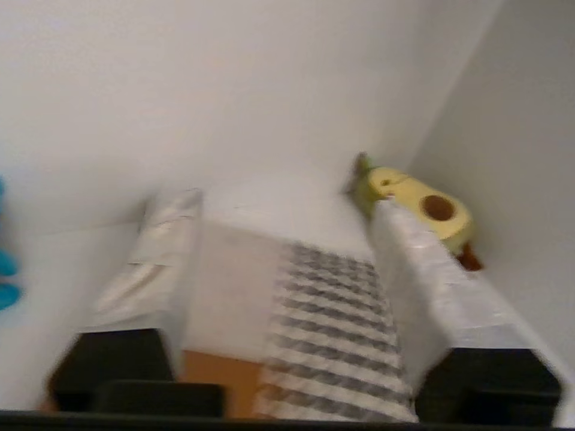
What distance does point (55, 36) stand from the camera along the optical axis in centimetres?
37.4

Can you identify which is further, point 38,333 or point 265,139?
point 265,139

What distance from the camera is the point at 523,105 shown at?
0.610 metres

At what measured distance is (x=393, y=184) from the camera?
2.365 feet

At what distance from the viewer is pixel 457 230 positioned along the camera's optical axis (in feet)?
2.159

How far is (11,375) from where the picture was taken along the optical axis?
368 mm

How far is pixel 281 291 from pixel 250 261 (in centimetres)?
7.0

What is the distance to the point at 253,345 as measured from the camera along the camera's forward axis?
0.472 metres

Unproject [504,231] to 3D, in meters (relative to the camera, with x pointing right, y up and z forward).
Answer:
(0.347, -0.027, 0.658)

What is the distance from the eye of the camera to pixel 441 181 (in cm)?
75.7

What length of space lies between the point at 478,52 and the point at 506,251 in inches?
12.79

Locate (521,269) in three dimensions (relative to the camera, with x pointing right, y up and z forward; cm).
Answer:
(36.4, -8.4, 64.0)

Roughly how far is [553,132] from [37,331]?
71.7cm

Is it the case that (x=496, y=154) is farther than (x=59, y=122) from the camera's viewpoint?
Yes

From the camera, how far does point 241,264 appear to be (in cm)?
57.3

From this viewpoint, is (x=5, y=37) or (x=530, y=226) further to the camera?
(x=530, y=226)

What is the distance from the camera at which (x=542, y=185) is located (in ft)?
1.963

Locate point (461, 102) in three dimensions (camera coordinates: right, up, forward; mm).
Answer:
(296, 194, 697)

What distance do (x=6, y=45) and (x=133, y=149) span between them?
0.572ft

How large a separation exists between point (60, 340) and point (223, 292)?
0.671 feet

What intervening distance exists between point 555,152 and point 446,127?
18.7 centimetres
